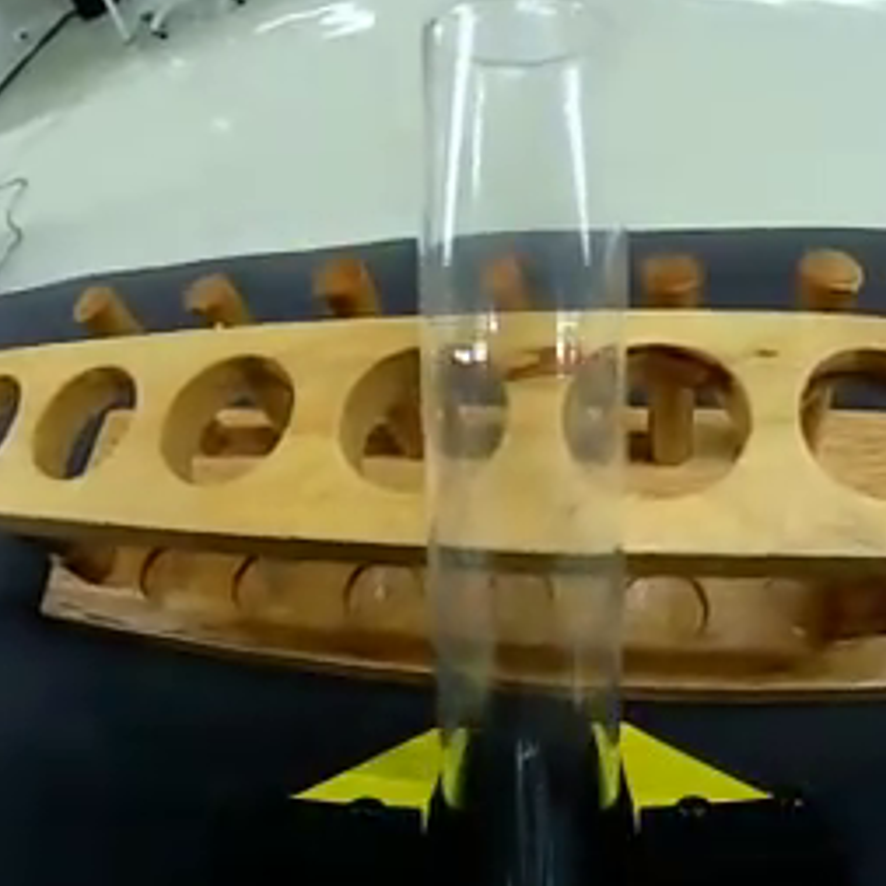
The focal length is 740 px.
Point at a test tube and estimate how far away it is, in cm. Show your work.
Pixel: (516, 358)
Opposite edges: (432, 600), (621, 600)
Apparent span = 621 - 432 = 189 px
Real span ≈ 2.1 cm
Distance from the camera = focal length * real span / apparent span = 740 * 2.1 / 189 = 8.2 cm
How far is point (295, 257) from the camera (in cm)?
23.3
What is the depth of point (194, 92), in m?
1.870
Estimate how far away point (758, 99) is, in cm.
152.1
